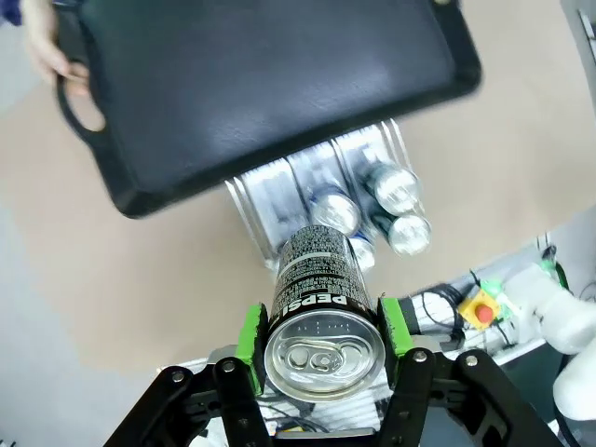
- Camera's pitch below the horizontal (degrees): 76 deg
